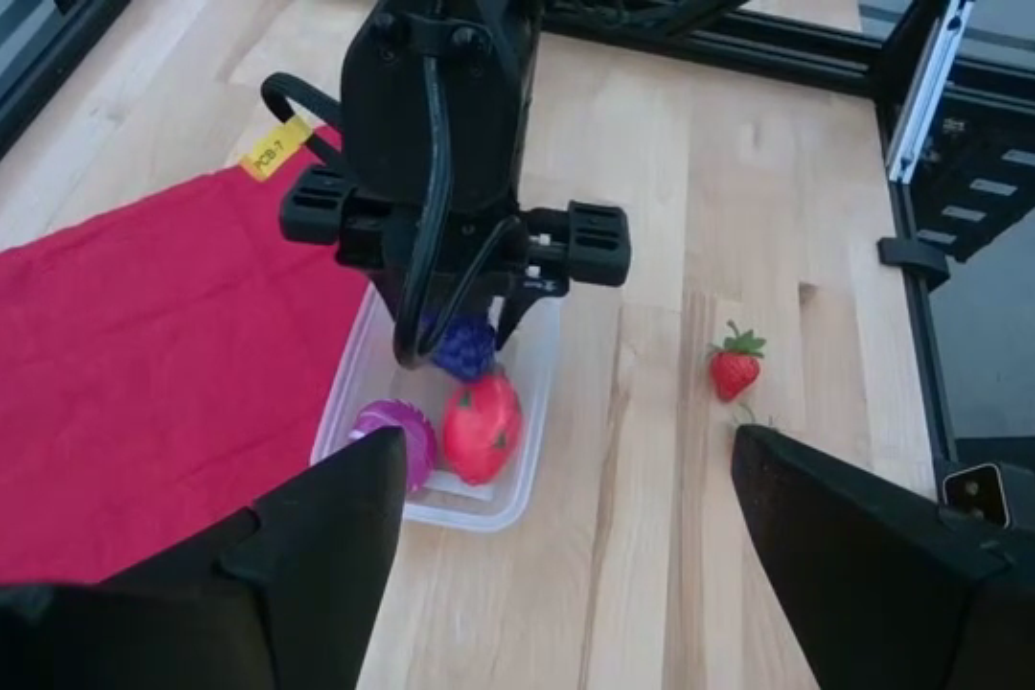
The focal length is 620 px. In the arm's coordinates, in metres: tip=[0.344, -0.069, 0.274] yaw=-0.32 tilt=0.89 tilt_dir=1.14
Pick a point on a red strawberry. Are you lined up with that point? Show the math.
Red strawberry: pixel (733, 361)
Where the gripper would land if lowered vertically: (473, 637)
Gap right in the picture ≈ 0.170 m
Gap up in the picture ≈ 0.171 m
Picture right, in the arm's axes = (cos(yaw), sin(yaw)) = (cos(-0.32), sin(-0.32)) = (0.949, -0.315)
Picture up, in the arm's axes = (-sin(yaw), cos(yaw)) = (0.315, 0.949)
Move = gap right · picture right + gap up · picture up = 0.170 · (0.949, -0.315) + 0.171 · (0.315, 0.949) = (0.215, 0.109) m
Goal = tip + move = (0.344, -0.069) + (0.215, 0.109) = (0.559, 0.040) m
Length of the move = √(0.215² + 0.109²) = 0.241 m
Lined up (within 0.02 m)? 0.241 ≥ 0.02, so no
